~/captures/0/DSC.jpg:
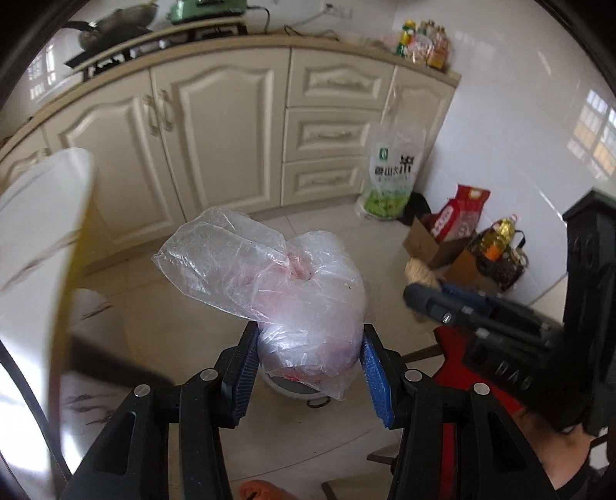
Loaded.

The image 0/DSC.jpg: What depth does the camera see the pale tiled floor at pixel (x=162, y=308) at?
81.3 cm

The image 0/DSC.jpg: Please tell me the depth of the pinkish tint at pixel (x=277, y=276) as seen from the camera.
12.7 cm

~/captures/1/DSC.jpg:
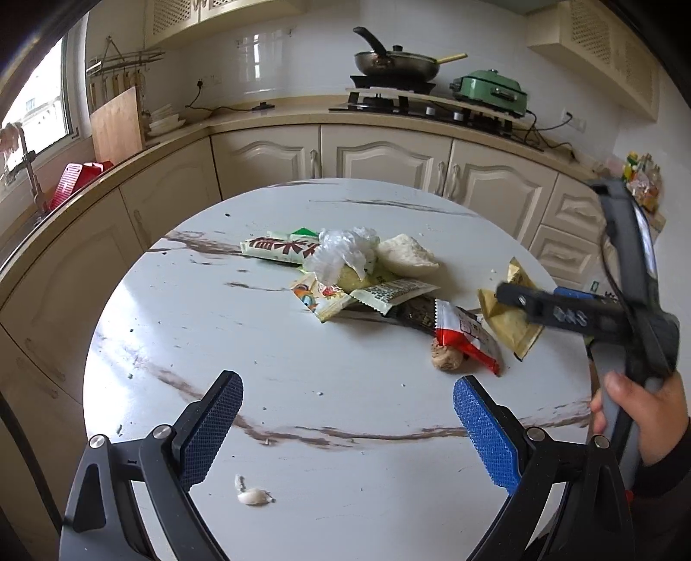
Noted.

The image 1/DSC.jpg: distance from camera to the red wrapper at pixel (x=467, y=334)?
20.7 cm

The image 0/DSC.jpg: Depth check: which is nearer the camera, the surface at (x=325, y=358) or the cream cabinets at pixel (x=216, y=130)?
The surface at (x=325, y=358)

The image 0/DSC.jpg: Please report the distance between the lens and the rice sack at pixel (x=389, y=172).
93.4 cm

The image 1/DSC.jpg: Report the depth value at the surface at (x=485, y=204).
82.2 cm

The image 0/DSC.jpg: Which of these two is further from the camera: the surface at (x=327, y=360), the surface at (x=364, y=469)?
The surface at (x=364, y=469)

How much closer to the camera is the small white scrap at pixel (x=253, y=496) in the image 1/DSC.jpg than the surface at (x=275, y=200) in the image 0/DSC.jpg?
80.1 cm

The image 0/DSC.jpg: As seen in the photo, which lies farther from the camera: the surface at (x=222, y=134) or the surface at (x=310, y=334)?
The surface at (x=222, y=134)

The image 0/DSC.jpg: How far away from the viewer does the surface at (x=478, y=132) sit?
77.7 cm

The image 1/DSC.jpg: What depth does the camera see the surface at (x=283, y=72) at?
94.0 cm

